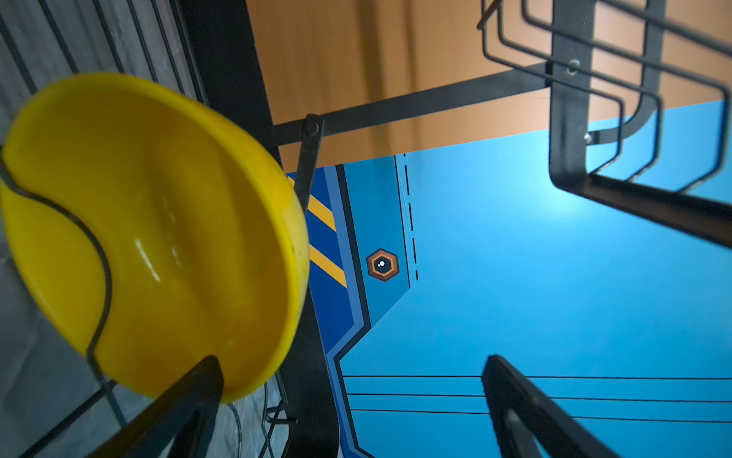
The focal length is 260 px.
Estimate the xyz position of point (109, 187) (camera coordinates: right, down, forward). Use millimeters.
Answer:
(-96, -12, 100)

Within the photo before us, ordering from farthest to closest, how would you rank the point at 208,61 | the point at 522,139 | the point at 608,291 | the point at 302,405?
the point at 608,291, the point at 522,139, the point at 302,405, the point at 208,61

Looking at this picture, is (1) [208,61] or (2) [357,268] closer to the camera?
(1) [208,61]

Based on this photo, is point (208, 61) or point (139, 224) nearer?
point (139, 224)

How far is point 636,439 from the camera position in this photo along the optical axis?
37.6 cm

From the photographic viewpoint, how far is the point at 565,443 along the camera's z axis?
2.44 inches

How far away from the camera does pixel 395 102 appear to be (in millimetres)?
148

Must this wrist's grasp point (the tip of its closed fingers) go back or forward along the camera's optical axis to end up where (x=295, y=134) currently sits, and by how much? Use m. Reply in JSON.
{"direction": "forward", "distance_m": 0.070}

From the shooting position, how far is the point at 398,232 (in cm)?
33.7

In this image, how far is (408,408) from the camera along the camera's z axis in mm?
431

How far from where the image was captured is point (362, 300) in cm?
37.8

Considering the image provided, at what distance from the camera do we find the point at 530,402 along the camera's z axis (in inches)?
2.87

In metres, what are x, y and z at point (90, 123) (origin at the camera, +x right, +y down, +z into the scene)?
(-0.084, -0.029, 0.081)

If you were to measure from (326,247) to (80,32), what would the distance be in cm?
27.8

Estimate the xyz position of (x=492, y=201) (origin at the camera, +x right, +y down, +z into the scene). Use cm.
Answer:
(16.1, -2.2, 30.6)

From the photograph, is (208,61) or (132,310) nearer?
(132,310)

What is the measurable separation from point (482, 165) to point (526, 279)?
0.500 feet

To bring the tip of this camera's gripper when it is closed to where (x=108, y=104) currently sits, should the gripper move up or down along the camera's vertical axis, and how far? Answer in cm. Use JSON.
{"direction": "up", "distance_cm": 8.3}

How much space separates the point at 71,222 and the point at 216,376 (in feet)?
0.269

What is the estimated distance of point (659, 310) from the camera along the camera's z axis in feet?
1.029

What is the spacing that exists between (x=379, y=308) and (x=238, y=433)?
22.4 centimetres

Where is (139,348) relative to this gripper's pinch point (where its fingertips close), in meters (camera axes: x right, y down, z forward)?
(-0.091, 0.000, 0.014)

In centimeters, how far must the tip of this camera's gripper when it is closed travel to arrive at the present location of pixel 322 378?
16.0

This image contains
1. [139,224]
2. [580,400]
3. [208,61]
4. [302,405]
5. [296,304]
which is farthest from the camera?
[580,400]

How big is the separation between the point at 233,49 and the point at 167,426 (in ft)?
0.599

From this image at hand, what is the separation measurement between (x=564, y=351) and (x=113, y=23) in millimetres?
538

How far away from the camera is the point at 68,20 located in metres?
0.122
